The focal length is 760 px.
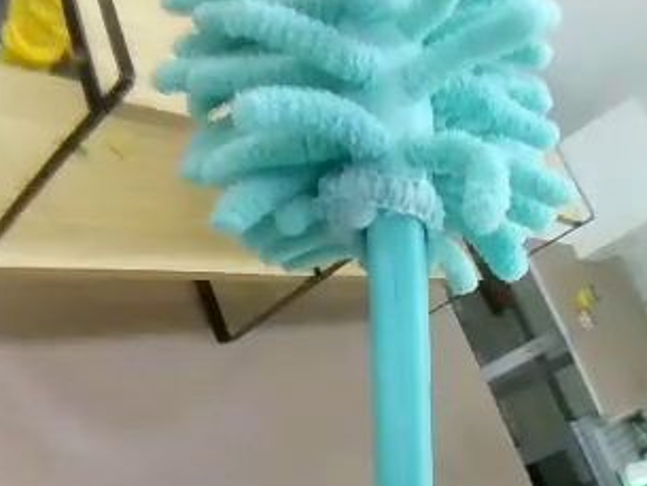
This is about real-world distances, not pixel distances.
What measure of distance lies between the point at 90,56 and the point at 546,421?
3.736 metres

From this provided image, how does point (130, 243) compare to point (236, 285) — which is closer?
point (130, 243)

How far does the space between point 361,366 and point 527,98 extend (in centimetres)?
96.8

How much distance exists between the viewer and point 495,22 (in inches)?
5.36

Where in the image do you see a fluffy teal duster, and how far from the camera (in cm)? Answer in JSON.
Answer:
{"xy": [355, 30], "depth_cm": 13.9}

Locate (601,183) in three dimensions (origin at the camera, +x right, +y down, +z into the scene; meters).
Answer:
(1.004, -0.240, 2.680)

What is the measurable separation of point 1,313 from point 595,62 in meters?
3.528

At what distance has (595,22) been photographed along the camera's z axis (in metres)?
3.342

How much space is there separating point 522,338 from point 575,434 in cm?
211.9

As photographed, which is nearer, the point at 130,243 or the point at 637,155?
the point at 130,243

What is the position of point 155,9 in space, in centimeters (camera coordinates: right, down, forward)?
(-11.3, -15.8, 49.3)

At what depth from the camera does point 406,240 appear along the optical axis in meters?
0.132

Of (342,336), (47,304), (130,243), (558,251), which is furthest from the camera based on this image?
(558,251)

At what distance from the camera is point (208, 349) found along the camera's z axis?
34.47 inches

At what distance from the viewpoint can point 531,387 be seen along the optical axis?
384.9 cm

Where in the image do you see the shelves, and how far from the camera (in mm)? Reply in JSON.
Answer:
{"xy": [79, 200], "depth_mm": 613}

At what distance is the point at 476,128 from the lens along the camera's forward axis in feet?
0.471

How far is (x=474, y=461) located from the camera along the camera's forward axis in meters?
1.181

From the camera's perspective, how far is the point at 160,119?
0.465 m
